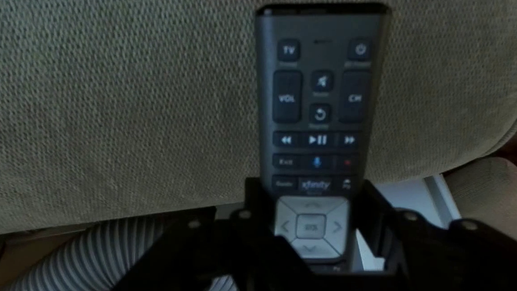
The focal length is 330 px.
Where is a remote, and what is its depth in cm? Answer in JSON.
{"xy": [322, 41], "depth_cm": 11.6}
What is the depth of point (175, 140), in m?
0.21
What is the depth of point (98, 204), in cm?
25.3
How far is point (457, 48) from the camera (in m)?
0.21
